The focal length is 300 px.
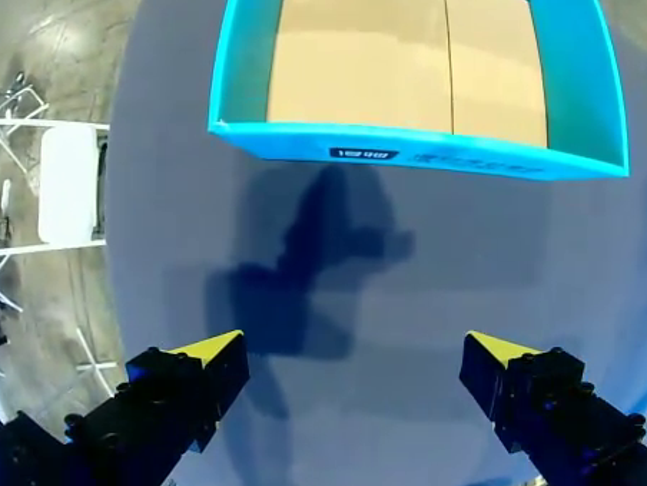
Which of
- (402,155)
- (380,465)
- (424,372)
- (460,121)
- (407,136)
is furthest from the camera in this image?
(380,465)

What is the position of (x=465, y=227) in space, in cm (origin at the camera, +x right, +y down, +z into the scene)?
(16.5, -1.7, 32.5)

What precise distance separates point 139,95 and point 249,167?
0.198m

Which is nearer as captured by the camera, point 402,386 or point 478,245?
point 478,245

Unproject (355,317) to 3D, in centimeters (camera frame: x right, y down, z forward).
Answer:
(3.6, 8.8, 34.6)

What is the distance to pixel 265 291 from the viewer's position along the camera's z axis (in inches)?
13.59

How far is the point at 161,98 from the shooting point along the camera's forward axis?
314mm

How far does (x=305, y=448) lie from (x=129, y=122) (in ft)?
1.706

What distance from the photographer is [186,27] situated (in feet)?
0.974

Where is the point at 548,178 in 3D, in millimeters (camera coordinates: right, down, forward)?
(275, -76, 290)

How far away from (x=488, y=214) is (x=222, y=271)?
32.4 centimetres

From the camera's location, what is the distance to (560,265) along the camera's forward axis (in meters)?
0.328

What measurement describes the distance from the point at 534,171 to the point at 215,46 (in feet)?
1.293

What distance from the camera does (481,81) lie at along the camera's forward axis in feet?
0.960

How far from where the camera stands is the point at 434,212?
32.4 centimetres

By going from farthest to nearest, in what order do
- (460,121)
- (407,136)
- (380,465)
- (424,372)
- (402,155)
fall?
1. (380,465)
2. (424,372)
3. (460,121)
4. (402,155)
5. (407,136)

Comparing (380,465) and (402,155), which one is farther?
(380,465)

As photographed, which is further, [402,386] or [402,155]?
[402,386]

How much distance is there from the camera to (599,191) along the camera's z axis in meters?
0.308

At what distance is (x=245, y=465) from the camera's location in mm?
399

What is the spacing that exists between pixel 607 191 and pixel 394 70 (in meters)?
0.378

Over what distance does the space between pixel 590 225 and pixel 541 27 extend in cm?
30.1

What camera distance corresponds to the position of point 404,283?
13.29 inches
